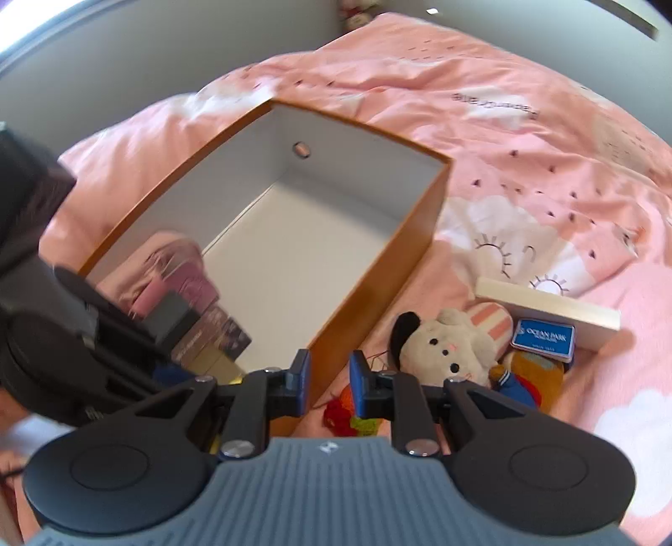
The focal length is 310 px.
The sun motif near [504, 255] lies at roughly 13 inches from the camera.
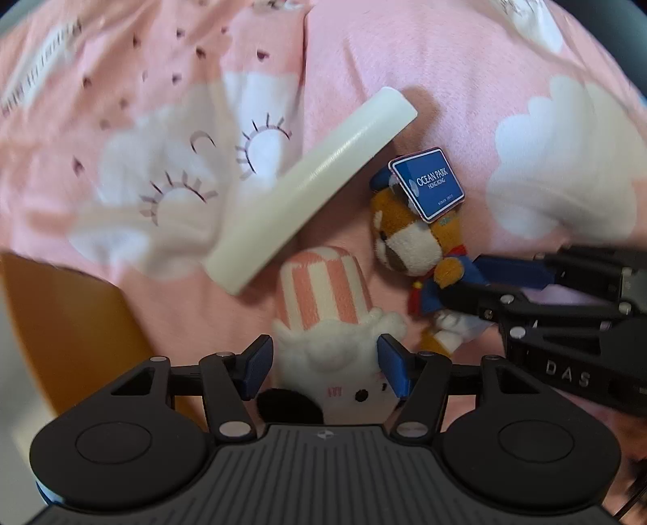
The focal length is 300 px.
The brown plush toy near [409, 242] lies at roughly 6 inches from the camera.
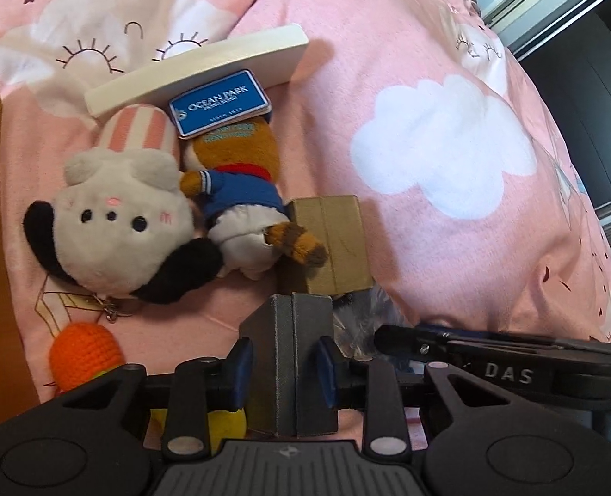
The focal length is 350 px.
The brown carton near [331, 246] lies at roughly 8 inches from the camera.
